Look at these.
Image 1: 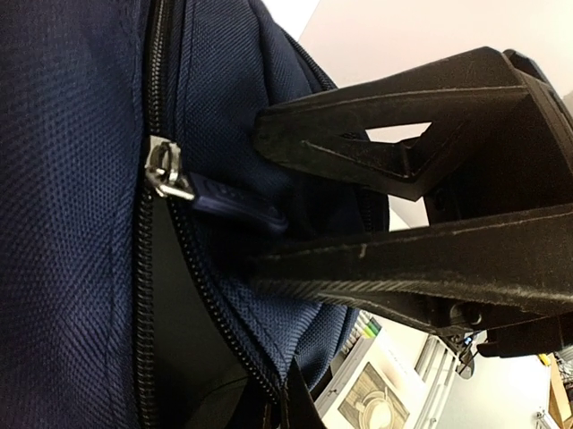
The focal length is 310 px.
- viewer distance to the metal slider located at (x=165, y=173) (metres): 0.064
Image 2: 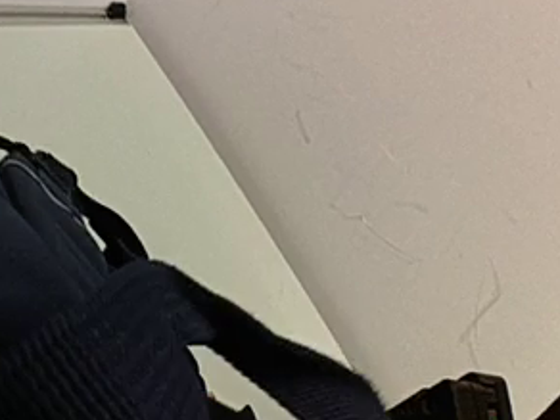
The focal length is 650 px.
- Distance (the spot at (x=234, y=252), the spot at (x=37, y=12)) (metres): 0.393
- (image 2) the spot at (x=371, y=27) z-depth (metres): 0.788
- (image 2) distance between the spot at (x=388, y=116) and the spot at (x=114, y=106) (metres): 0.337
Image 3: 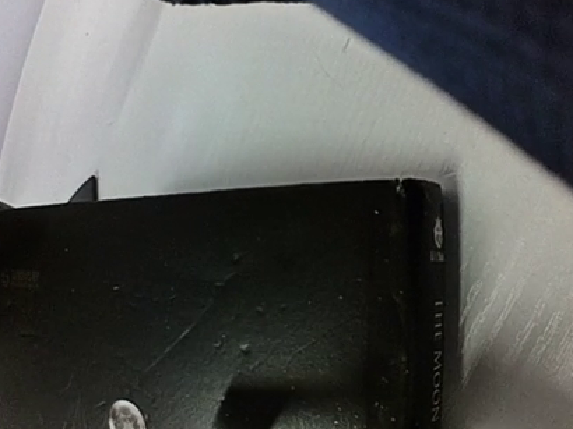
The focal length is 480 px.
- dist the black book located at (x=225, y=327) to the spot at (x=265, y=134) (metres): 0.074
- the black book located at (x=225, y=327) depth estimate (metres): 0.112
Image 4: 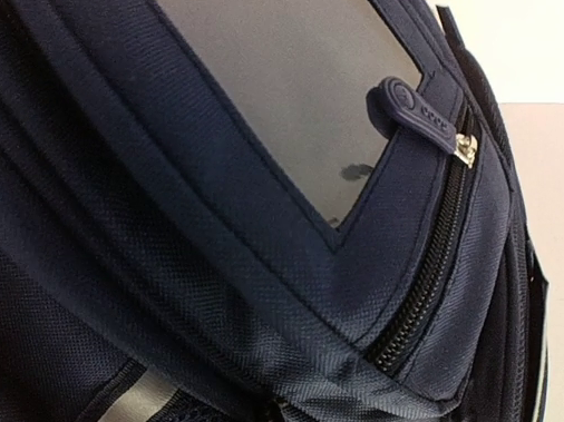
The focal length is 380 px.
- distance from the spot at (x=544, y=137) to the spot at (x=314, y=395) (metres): 0.815
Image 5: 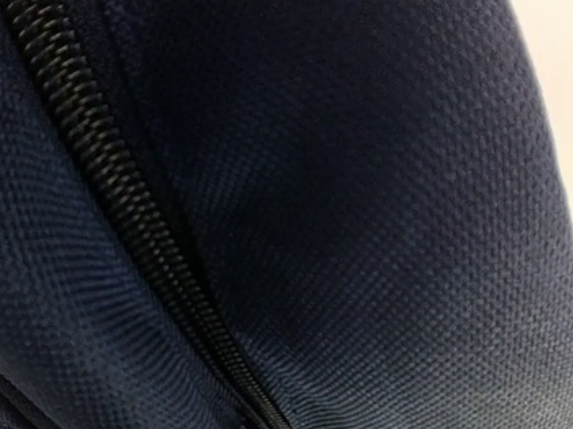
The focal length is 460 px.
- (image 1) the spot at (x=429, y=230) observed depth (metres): 0.056
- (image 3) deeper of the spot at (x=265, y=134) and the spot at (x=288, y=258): spot at (x=265, y=134)
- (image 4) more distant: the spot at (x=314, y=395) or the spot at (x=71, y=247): spot at (x=314, y=395)
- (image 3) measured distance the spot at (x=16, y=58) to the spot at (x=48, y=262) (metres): 0.505
